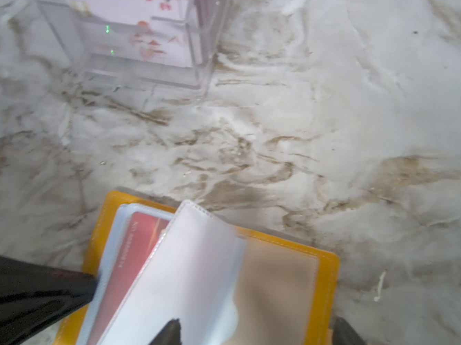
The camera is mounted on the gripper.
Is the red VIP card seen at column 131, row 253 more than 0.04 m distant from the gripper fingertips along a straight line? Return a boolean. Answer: True
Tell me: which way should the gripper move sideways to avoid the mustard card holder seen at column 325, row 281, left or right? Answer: Left
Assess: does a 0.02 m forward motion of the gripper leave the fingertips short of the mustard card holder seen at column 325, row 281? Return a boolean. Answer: True
